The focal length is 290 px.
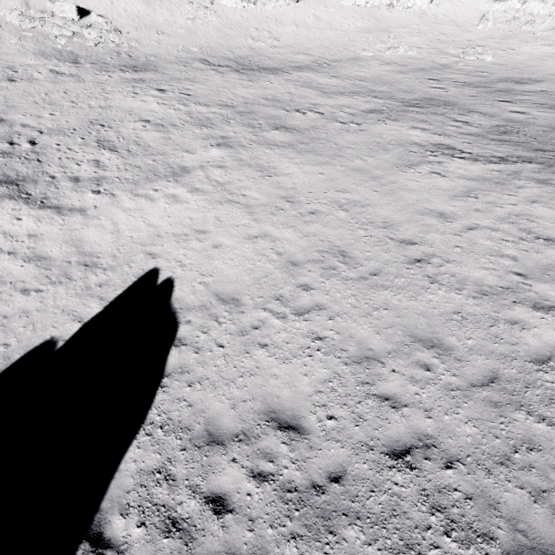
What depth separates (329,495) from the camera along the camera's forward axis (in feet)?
18.3

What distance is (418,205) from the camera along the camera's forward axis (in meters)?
11.8

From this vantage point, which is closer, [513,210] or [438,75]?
[513,210]

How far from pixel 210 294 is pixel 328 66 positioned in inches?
1195

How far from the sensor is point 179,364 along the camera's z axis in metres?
7.91

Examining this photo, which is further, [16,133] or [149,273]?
[16,133]

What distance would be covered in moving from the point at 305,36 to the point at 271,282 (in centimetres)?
3872

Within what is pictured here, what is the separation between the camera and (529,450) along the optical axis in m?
5.63

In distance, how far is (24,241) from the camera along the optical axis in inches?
450

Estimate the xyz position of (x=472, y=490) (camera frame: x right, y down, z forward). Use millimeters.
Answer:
(3553, 3878, 5313)

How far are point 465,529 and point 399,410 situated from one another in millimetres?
2084

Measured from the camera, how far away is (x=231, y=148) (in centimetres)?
1623

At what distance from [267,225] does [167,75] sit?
73.1 feet

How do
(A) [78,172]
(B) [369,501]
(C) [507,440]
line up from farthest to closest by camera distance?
(A) [78,172], (C) [507,440], (B) [369,501]

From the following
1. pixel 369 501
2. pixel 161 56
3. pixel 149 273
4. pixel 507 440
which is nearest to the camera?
pixel 369 501

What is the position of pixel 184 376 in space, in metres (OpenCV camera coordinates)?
(-2.42, 2.58, 7.64)

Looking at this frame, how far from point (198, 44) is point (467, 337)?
3944 centimetres

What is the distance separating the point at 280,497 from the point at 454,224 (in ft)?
33.8

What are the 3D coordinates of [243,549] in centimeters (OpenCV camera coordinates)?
(-59, 476, 516)

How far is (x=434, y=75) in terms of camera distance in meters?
27.5

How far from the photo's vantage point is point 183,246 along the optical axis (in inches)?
446

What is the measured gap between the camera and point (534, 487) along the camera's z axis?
522cm

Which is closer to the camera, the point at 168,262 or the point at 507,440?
the point at 507,440
